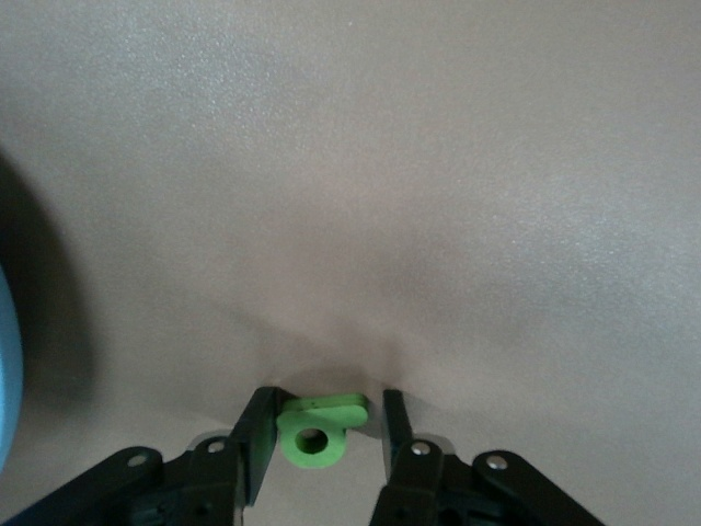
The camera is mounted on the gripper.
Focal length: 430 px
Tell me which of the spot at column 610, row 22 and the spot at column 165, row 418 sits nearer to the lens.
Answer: spot at column 610, row 22
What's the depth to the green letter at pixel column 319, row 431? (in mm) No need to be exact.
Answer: 159
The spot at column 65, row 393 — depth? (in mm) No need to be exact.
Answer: 155
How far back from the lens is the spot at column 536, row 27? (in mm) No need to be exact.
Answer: 128
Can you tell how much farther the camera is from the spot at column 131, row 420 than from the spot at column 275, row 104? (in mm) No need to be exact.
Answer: 23
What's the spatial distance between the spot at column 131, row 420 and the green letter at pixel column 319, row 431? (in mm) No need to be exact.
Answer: 70
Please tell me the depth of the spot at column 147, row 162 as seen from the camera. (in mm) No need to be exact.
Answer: 139
